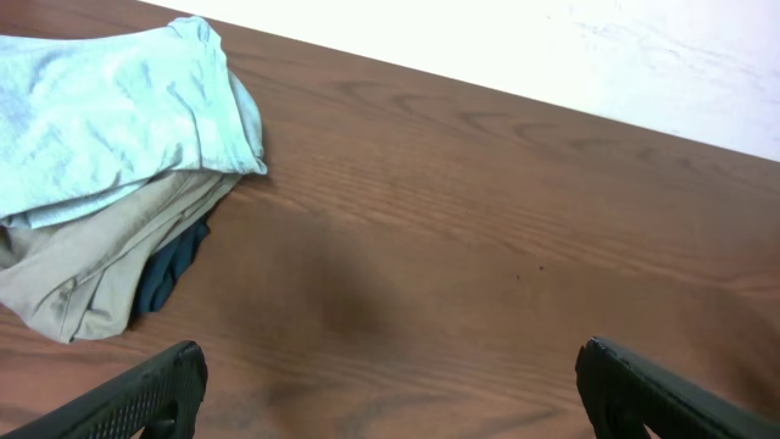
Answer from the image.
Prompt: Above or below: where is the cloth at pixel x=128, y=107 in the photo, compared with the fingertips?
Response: Above.

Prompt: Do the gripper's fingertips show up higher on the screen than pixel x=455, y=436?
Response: Yes.

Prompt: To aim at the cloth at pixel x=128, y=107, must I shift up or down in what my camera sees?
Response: Up.

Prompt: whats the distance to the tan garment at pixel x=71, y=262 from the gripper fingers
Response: 12.7 in.

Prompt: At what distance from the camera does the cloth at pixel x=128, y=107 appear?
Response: 12.6 in.

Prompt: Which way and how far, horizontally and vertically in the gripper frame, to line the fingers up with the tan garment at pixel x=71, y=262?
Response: Left: 9.8 in, down: 3.5 in.

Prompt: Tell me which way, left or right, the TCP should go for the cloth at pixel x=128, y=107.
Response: Left.

